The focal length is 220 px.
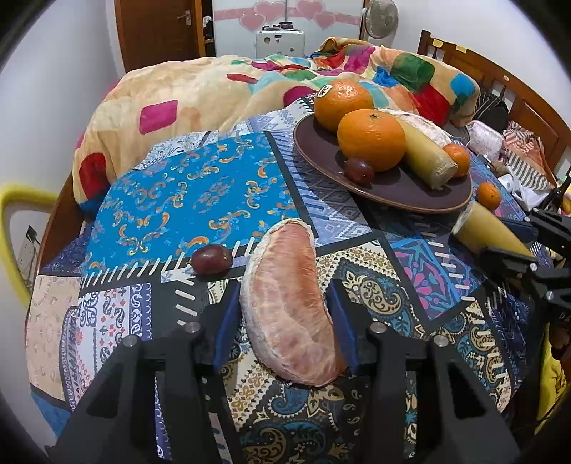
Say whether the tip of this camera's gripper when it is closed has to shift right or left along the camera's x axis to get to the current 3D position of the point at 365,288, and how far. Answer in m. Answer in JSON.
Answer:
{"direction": "right", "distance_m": 0.048}

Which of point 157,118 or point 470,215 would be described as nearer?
point 470,215

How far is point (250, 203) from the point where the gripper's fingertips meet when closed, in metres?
0.071

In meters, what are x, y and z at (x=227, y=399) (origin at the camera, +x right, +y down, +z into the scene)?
(-0.030, 0.086, 0.084)

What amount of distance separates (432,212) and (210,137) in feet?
1.135

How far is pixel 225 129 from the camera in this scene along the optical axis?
1.196 feet

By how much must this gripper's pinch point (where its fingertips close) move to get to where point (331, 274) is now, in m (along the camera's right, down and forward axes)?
(0.028, -0.008, 0.000)

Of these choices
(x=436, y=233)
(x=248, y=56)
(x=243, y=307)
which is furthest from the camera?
(x=248, y=56)

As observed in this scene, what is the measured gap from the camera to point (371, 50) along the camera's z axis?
582 millimetres

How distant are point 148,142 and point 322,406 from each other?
0.478 meters

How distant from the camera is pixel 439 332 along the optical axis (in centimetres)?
10.1

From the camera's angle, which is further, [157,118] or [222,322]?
[157,118]

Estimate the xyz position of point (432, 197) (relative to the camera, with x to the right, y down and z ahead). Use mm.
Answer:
(129, -28, 161)

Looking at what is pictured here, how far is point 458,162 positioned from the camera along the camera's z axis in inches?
6.14

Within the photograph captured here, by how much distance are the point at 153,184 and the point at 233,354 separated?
171 mm

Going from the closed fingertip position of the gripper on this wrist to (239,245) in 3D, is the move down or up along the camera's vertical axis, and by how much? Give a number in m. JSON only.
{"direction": "up", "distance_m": 0.025}

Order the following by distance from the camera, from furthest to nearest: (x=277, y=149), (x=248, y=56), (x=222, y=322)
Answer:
(x=248, y=56), (x=277, y=149), (x=222, y=322)

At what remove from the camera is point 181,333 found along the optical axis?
0.070 m

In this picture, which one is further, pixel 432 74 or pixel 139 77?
pixel 432 74

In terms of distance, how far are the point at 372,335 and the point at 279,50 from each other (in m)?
1.743

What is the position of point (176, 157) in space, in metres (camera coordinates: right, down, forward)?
(-0.119, -0.079, 0.206)

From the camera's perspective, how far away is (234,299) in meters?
0.100

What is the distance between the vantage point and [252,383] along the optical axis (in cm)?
9.1

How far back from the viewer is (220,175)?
0.618ft

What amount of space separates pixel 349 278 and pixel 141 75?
0.697 meters

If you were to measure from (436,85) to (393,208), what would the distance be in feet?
2.014

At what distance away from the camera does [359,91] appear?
0.190m
